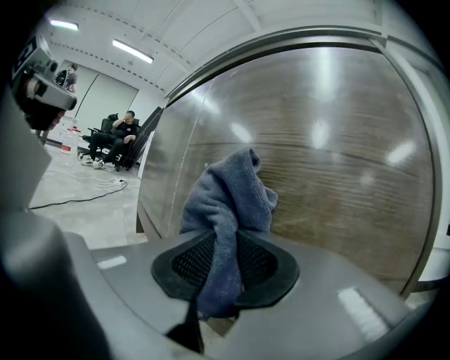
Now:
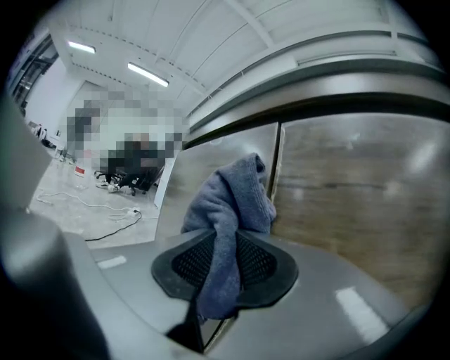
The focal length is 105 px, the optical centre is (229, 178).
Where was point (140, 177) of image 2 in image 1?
[124, 154]
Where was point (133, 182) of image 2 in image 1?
[117, 159]
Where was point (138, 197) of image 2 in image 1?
[121, 173]
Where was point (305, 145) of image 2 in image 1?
[218, 81]
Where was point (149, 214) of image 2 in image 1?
[133, 184]
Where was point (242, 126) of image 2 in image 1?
[202, 83]
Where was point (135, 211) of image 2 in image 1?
[121, 181]
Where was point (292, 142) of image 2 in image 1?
[215, 82]
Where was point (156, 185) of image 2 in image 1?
[138, 163]
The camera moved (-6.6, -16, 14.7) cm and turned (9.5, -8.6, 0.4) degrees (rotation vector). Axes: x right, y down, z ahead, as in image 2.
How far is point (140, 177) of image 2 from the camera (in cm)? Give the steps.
Match in image 1: (124, 154)
Lens distortion: too large to triangulate
Estimated depth ≈ 173.4 cm
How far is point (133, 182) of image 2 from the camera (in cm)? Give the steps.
Match in image 1: (117, 159)
Lens distortion: too large to triangulate
Estimated depth ≈ 163.1 cm
